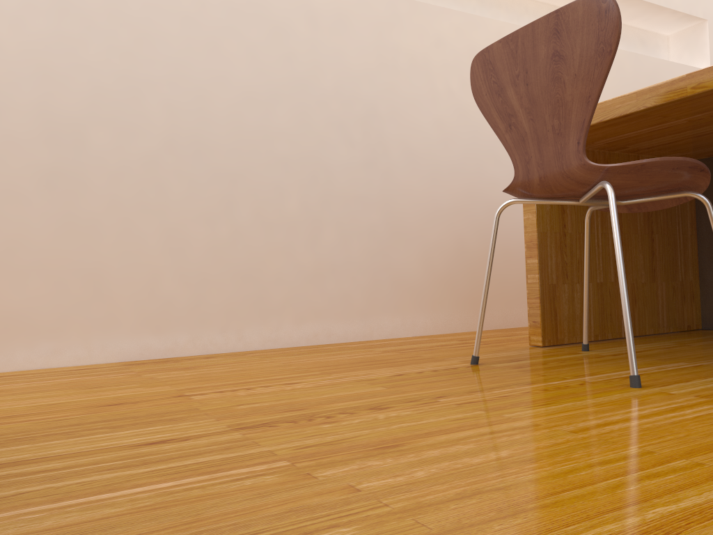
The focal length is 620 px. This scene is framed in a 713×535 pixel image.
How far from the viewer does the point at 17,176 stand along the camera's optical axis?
159cm

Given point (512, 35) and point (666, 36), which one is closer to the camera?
point (512, 35)

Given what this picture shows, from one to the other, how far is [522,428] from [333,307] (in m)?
1.28

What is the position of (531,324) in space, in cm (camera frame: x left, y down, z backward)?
(-48, 16, -170)

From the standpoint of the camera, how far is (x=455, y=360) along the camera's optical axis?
147 centimetres

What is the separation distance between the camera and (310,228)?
78.2 inches

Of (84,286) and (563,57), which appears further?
(84,286)

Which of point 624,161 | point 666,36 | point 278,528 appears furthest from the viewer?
point 666,36

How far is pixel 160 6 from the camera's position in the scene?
1.78 meters

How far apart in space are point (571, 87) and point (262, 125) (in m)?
1.04

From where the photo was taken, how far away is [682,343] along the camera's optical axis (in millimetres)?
1645

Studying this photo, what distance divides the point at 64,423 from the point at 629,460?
758 millimetres

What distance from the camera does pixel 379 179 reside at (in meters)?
2.12

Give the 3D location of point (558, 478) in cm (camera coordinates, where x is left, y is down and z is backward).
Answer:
(-19, 20, -57)

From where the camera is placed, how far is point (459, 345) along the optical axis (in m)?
1.82

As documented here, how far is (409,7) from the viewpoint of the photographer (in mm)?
2218

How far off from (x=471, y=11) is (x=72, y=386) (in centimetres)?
221

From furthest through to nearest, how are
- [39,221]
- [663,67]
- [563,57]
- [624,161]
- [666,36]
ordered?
[666,36] → [663,67] → [624,161] → [39,221] → [563,57]

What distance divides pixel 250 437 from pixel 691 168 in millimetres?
955

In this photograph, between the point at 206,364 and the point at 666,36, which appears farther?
the point at 666,36

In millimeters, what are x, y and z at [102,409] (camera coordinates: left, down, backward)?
(411, 230, -997)

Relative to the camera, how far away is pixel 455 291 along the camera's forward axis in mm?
2266

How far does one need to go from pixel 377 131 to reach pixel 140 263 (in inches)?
35.9
